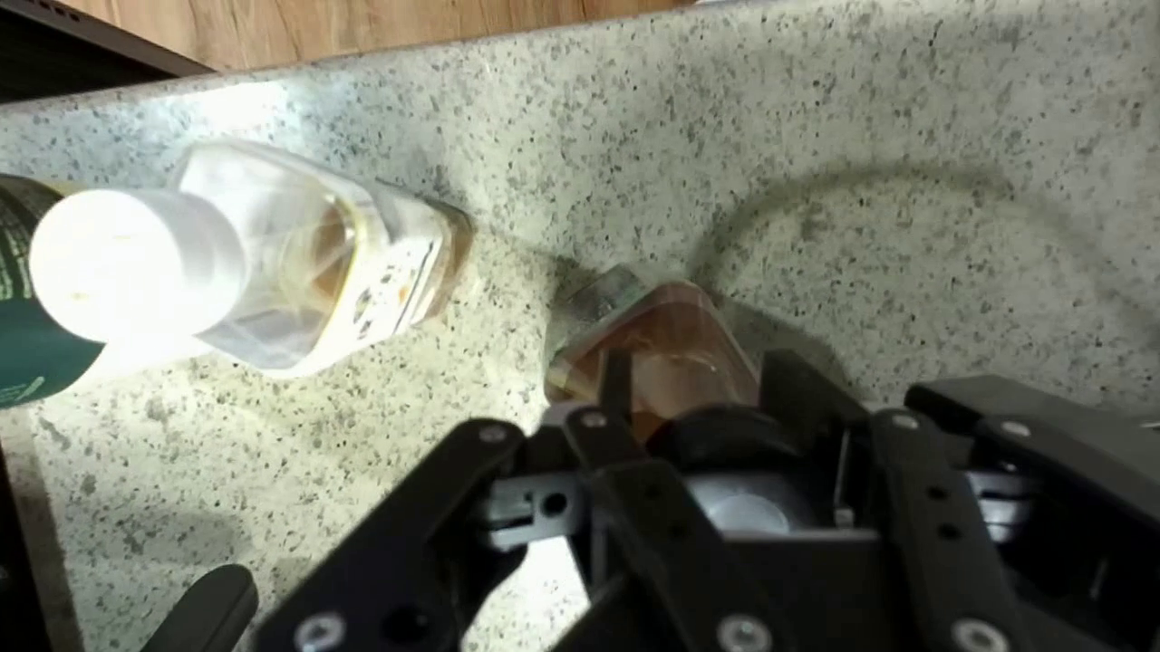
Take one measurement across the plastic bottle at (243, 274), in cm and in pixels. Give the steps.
True size: about 5.7 cm
Endpoints: (228, 355), (269, 148)
Apparent size = sqrt((269 - 228)^2 + (355 - 148)^2) = 211 px
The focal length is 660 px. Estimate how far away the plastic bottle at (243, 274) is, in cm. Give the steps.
Depth = focal length * true size / apparent size = 660 * 5.7 / 211 = 17.8 cm
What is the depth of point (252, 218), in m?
0.16
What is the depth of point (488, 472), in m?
0.11
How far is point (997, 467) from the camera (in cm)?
11.3
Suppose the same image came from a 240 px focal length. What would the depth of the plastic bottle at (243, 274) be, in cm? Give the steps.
Depth = focal length * true size / apparent size = 240 * 5.7 / 211 = 6.5 cm
